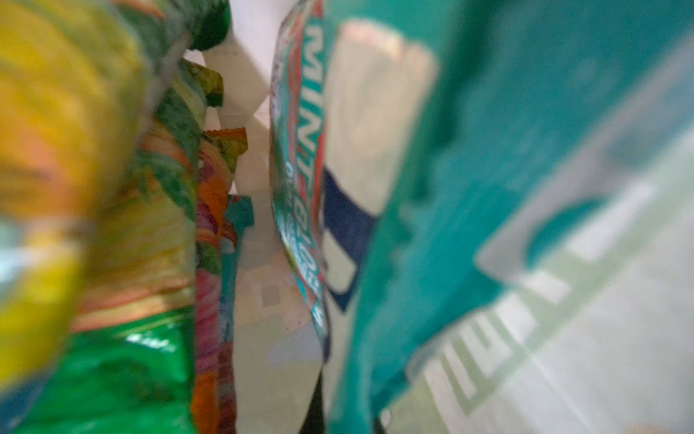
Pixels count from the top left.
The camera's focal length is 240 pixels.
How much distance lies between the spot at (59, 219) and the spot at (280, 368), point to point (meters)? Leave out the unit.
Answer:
0.124
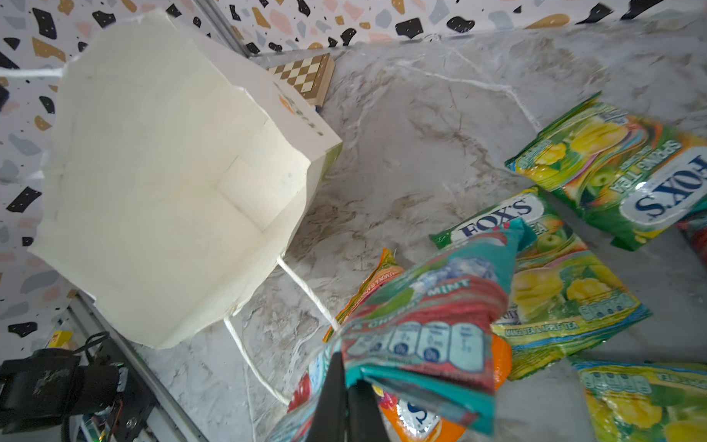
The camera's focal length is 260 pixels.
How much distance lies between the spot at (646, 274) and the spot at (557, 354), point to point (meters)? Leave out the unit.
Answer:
0.112
